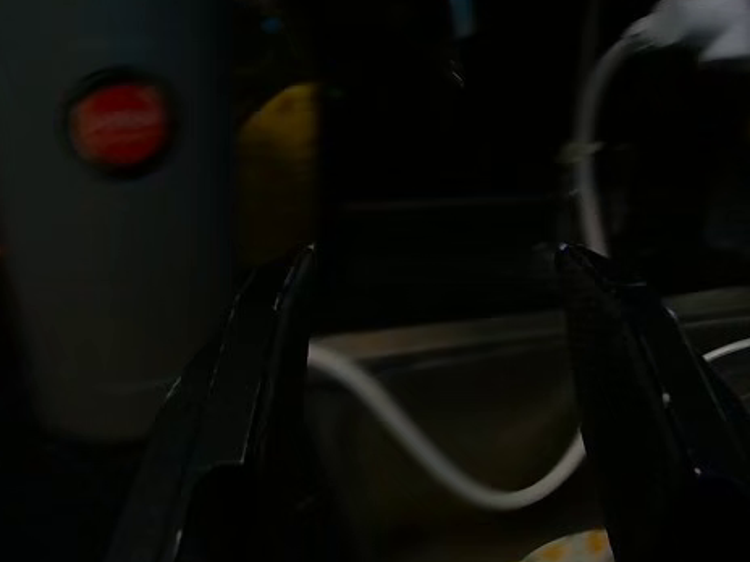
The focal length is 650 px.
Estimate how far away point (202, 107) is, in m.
0.297
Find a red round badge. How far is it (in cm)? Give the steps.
Position in the image: (120, 123)
Edge pixels: (70, 125), (168, 125)
Span in pixels = 168 - 70 = 98 px
Actual span ~ 3.9 cm
Depth = focal length * actual span / span in pixels = 650 * 3.9 / 98 = 25.9 cm
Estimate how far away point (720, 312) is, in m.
0.565
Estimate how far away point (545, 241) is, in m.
0.596
